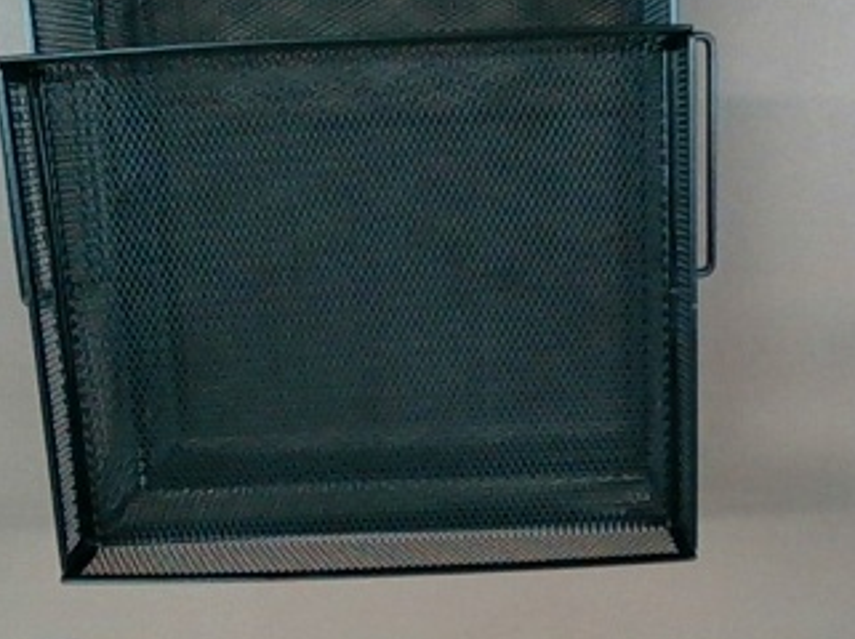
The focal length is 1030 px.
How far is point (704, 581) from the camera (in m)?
0.556
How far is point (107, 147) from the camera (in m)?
0.408
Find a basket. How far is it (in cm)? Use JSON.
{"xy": [358, 291], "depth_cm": 52.3}
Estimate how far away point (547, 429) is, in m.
0.536
